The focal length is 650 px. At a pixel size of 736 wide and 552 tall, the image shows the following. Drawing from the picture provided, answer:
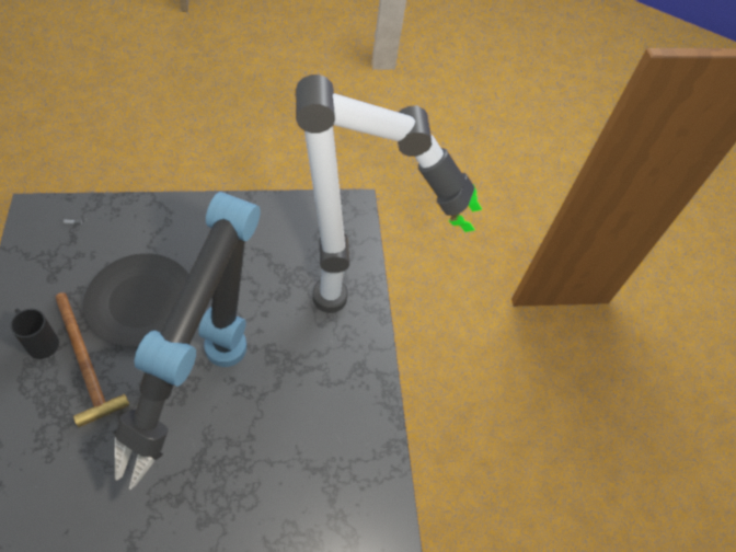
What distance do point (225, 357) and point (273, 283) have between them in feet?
0.806

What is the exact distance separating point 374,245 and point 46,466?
910 mm

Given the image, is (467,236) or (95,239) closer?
(95,239)

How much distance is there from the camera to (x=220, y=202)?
1.202 metres

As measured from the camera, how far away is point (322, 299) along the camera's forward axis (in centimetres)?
155.6

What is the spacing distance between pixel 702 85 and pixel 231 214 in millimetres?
1253

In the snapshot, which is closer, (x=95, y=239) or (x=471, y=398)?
(x=95, y=239)

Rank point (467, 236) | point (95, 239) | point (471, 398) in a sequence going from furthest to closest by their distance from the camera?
1. point (467, 236)
2. point (471, 398)
3. point (95, 239)

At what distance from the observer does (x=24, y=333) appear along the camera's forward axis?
1427 mm

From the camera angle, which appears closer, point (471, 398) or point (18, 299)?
point (18, 299)

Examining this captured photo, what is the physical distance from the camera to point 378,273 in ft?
5.434

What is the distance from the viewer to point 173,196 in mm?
1727

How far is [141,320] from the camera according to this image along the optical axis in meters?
1.512

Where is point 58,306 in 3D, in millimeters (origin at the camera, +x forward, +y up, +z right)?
(1494, -70, -722)

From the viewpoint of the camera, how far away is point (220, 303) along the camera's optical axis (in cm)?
133.5

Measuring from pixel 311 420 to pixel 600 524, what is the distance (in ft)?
4.012

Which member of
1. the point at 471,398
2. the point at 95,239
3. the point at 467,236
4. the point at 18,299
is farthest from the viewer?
the point at 467,236

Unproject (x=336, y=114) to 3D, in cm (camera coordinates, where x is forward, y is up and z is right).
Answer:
(108.7, 26.8, -5.2)

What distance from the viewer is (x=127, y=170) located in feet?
9.042

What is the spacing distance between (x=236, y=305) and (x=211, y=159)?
1.637m

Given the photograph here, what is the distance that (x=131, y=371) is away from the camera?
144.3 cm

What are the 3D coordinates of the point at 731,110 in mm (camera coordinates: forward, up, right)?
(1776, 436, 953)

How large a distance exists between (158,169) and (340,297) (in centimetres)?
155.7
